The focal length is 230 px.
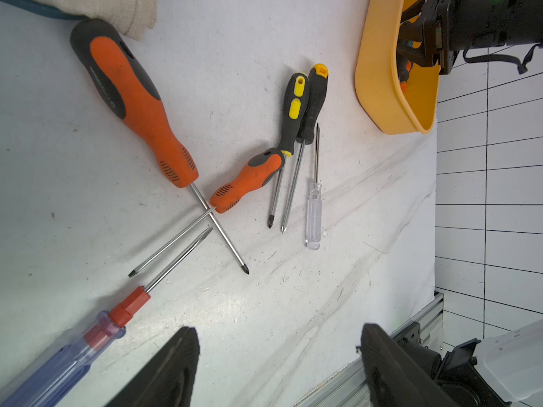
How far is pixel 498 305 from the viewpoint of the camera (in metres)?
0.552

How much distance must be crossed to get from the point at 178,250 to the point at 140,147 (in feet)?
0.255

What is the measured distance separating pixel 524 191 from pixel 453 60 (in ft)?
1.422

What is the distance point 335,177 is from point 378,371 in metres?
0.259

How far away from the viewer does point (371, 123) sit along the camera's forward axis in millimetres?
379

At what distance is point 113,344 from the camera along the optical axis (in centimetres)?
15.1

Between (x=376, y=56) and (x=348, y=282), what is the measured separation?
0.973 feet

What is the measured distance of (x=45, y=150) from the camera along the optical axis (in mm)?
132

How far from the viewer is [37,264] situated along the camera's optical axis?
13.1 centimetres

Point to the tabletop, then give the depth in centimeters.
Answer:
[42, 176], 13.1 centimeters

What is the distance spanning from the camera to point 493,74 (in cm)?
56.1

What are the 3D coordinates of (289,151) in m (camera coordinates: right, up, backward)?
(0.019, 0.051, -0.238)

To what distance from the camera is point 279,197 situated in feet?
0.823

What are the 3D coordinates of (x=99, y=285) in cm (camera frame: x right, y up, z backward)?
(-11.3, -5.0, -14.9)

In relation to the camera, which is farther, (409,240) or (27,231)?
(409,240)

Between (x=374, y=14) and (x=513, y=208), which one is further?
(x=513, y=208)

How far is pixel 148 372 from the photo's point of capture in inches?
2.41

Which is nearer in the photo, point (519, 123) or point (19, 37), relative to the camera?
point (19, 37)
